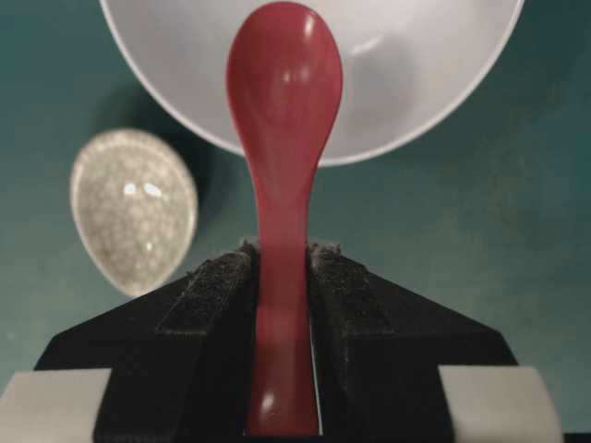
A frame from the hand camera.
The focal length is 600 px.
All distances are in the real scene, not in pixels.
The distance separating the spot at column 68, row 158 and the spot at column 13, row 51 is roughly 0.057 metres.
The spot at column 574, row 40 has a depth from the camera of 0.271 metres.
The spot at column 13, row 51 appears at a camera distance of 0.294 metres.
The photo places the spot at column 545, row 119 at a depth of 0.286 metres.
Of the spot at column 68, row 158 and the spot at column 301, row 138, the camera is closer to the spot at column 301, row 138.
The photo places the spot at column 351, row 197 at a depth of 0.308 metres.
